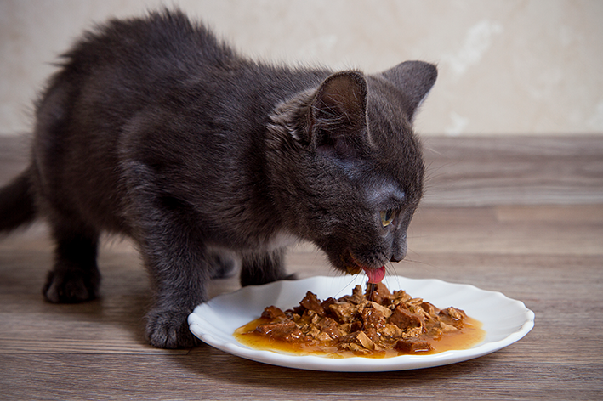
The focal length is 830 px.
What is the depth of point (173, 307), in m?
0.478
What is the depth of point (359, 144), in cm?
43.9
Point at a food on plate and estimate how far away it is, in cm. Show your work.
Position in the image: (361, 326)
Edges: (236, 331), (479, 324)
Span in the image = sqrt((479 - 236)^2 + (331 - 324)^2) = 243 px
True span: about 13.0 cm
Depth = focal length * true span / span in the image = 830 * 13.0 / 243 = 44.4 cm
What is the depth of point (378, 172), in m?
0.441
